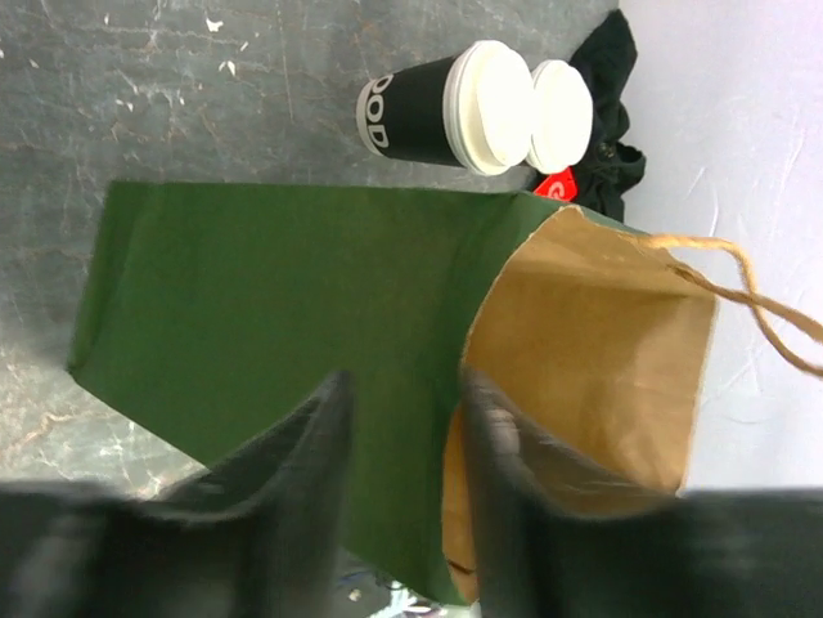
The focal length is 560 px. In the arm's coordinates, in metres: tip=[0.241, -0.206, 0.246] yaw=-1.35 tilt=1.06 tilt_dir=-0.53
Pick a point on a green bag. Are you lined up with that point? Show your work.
Green bag: pixel (264, 283)
Where the gripper would land if lowered straight down: (404, 380)
Offset right in the image ≈ 0.011 m, after correcting for the viewing angle (in raw pixels, the point is left of the landing spot)
Offset up in the image ≈ 0.018 m
Image right, in the arm's axes = (cos(yaw), sin(yaw)) = (cos(-1.35), sin(-1.35)) = (0.219, -0.976)
Image up, in the arm's axes = (-sin(yaw), cos(yaw)) = (0.976, 0.219)
Move = offset right · image right + offset up · image up = 0.011 · (0.219, -0.976) + 0.018 · (0.976, 0.219) = (0.020, -0.007) m
Goal = tip + move = (0.241, -0.206) + (0.020, -0.007) = (0.261, -0.213) m
Distance to move = √(0.020² + (-0.007)²) = 0.021 m
Lined up (within 0.02 m)? 0.021 ≥ 0.02, so no
